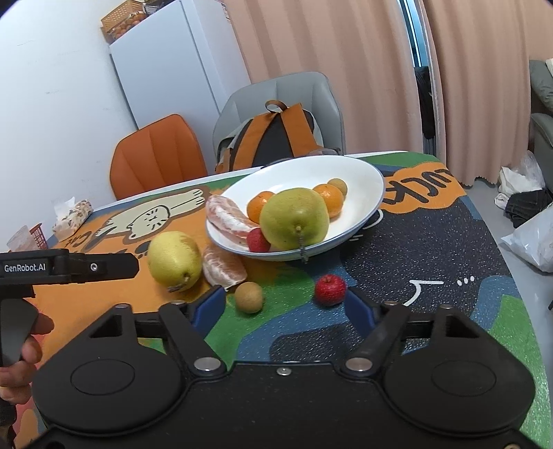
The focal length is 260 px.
* **straight-line distance the white fridge at (172, 65) to the point at (421, 139):** 55.8 inches
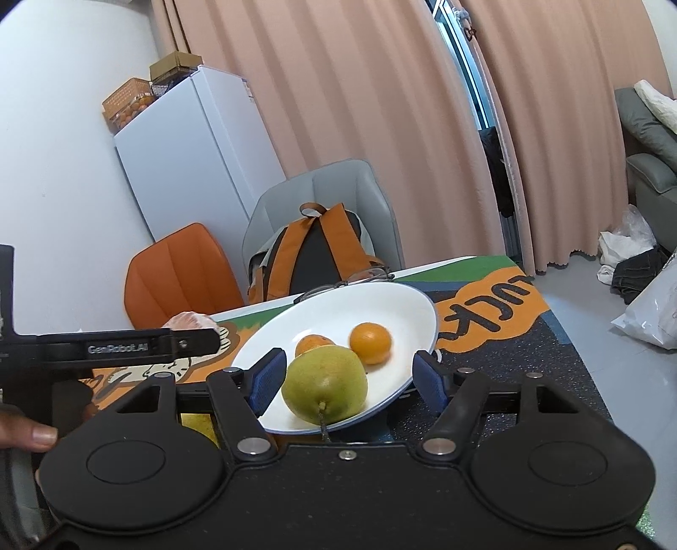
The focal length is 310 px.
* **straight-line distance the green pear at (325, 385) to the plate at (338, 304):** 6.9 inches
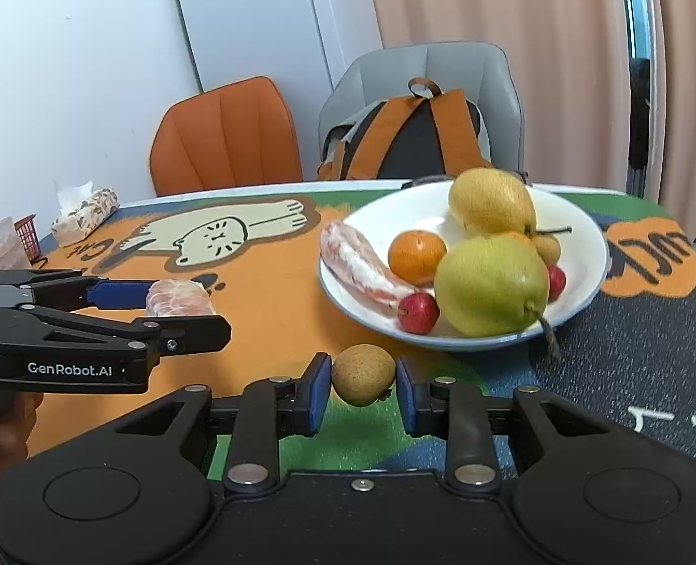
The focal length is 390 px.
* **straight-line distance the orange at (416, 250) to the point at (199, 91):** 49.9 inches
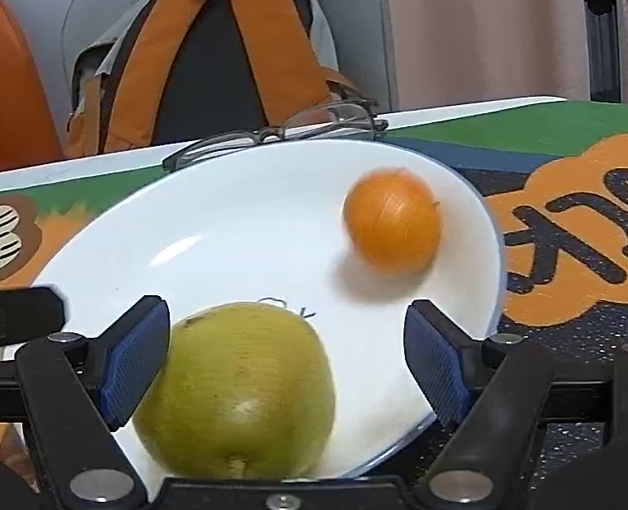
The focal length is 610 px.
* **straight-line distance the point at (440, 173) to the point at (365, 292):** 2.4 inches
